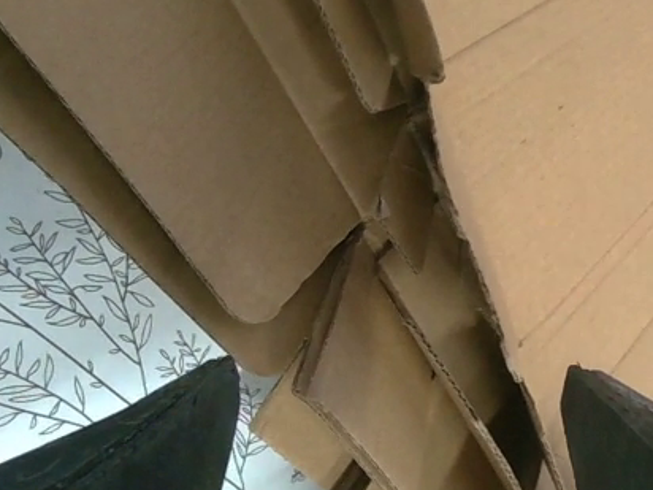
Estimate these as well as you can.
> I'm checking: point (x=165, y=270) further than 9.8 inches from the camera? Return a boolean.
False
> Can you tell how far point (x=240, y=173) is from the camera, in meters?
It's roughly 0.160 meters from the lens.
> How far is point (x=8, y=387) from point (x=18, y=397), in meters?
Approximately 0.003 meters.
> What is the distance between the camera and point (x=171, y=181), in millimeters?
Roughly 145 millimeters from the viewpoint.
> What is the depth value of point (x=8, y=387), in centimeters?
About 17.1 centimeters from the camera.
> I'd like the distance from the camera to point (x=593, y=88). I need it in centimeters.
Maybe 22.5 centimeters.
